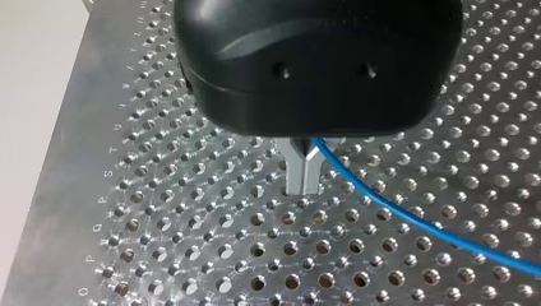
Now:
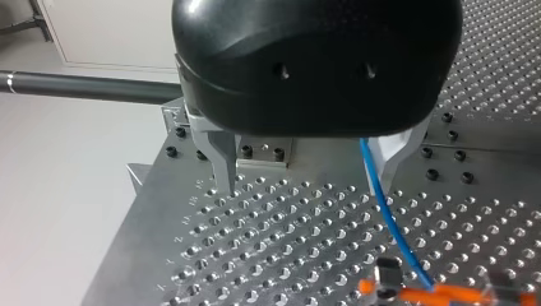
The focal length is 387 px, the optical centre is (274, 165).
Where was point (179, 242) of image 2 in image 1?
[138, 35]
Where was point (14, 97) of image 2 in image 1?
out of view
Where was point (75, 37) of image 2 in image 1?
out of view
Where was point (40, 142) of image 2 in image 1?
out of view
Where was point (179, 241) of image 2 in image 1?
[138, 34]
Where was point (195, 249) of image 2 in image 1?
[153, 38]
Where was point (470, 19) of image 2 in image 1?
out of view
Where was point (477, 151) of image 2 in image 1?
out of view
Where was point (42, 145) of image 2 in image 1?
out of view
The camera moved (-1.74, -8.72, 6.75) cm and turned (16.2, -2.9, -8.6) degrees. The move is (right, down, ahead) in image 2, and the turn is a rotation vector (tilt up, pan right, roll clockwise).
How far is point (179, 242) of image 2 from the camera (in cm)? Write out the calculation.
Same point in image 1: (138, 35)
Lens distortion: small
With the camera's turn undone = (138, 35) rotated by (-16.2, 2.9, 8.6) degrees = (178, 134)
Parallax in y = 134 - 242 = -108 px
Pixels from centre = 134 - 165 = -31 px
Depth = (focal length · move down - pixels from centre · move ahead) / parallax = (387 · (-8.72) - (-31) · 6.75) / (-108) = (-3374.64 - (-209.25)) / (-108) = -3165.39 / (-108) = 29.3 cm
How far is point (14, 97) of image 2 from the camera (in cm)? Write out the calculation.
Same point in image 1: out of view, so can't triangulate
Depth by eye ≈ 173.9 cm
